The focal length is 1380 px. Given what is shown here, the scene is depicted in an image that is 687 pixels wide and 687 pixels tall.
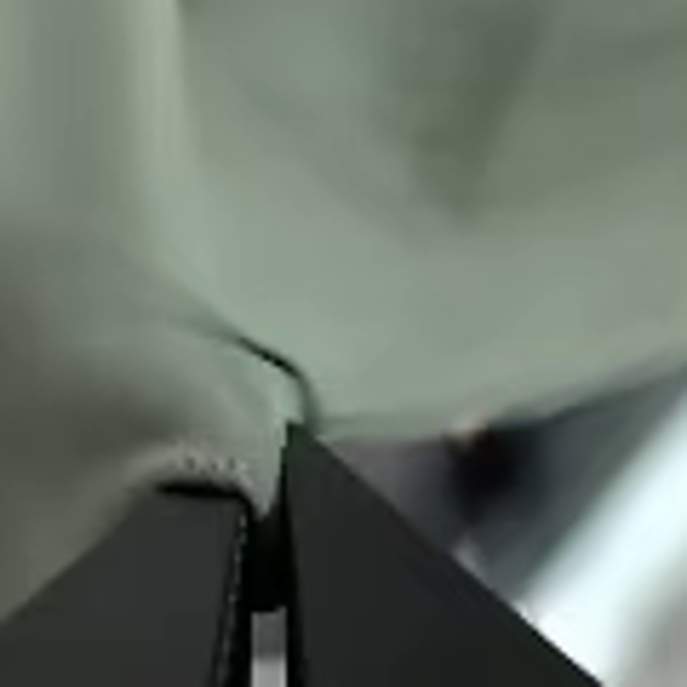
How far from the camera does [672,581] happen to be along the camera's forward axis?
2.057 feet

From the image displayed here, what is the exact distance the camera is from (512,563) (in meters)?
0.59

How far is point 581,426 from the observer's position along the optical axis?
0.62m

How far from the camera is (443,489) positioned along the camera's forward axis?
57.6 centimetres

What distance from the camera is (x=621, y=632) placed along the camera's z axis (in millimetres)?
606

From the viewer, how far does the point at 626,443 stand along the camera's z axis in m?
0.63

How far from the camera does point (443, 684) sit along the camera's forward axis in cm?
11.4
